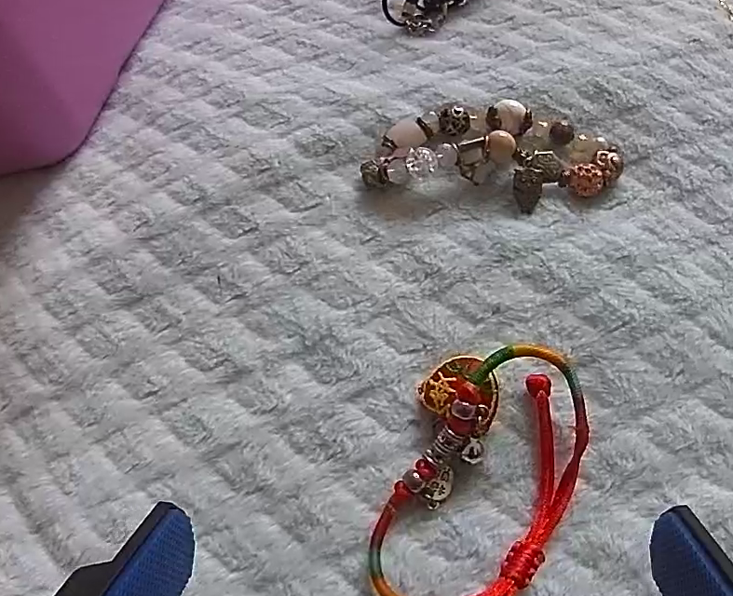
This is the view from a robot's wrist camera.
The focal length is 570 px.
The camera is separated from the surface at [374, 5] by 221 millimetres.
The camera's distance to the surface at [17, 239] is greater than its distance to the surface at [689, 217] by 31 millimetres.
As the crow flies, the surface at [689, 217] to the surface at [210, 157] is 163 millimetres.
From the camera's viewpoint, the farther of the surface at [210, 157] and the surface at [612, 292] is the surface at [210, 157].
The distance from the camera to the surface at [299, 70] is 206 millimetres.
